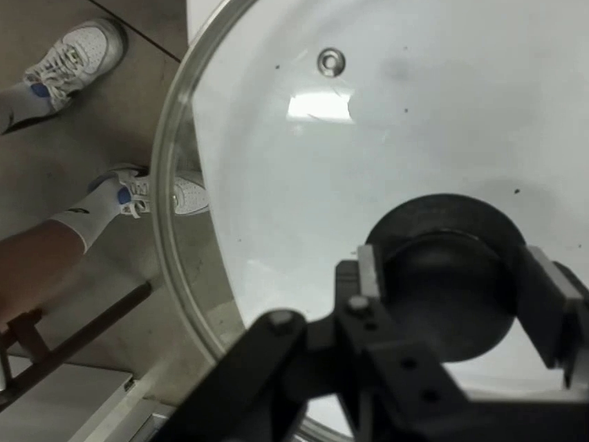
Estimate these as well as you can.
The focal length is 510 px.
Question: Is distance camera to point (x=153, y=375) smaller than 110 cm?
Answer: no

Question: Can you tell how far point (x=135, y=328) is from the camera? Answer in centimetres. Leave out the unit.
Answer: 151.8

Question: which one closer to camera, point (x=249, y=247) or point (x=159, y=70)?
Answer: point (x=249, y=247)

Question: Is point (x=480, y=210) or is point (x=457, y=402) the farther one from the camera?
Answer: point (x=480, y=210)

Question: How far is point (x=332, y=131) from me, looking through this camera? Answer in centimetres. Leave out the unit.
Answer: 22.8

